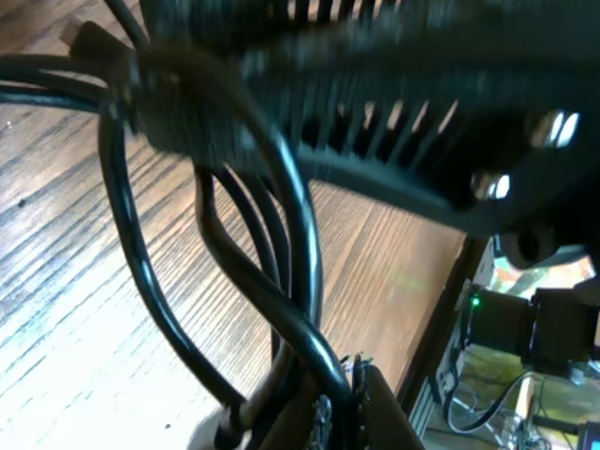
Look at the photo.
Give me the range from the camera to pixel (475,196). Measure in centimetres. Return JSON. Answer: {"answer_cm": 9.3}
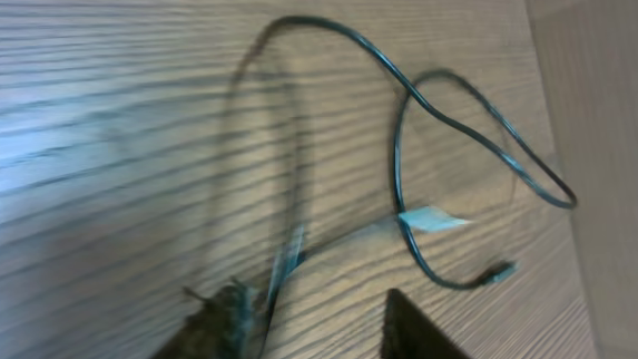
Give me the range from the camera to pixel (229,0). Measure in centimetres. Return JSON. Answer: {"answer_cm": 19.6}
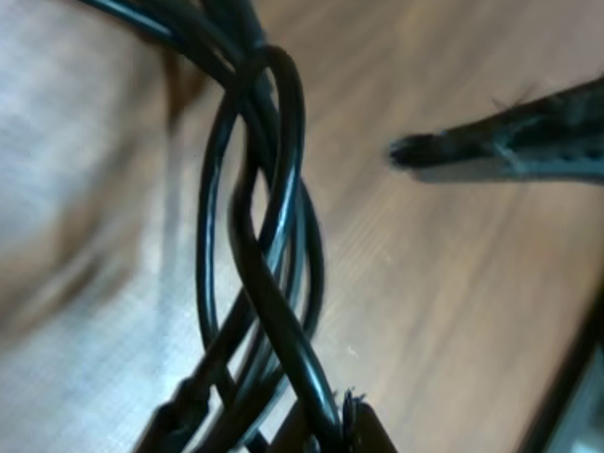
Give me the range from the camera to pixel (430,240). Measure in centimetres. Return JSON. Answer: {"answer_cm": 23.9}
